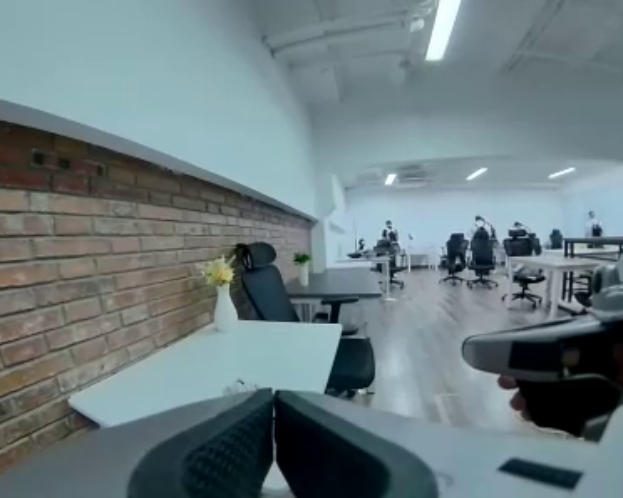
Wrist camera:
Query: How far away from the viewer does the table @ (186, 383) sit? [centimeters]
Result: 56.5 centimeters.
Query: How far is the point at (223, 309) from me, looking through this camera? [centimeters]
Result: The camera is 98.3 centimeters from the point at (223, 309).
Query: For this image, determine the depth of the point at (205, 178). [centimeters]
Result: Roughly 104.2 centimeters from the viewpoint.
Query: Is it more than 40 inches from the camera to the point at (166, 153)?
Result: No.
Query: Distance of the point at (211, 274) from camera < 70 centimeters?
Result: No.
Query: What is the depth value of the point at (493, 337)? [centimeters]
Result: Depth: 20.3 centimeters.
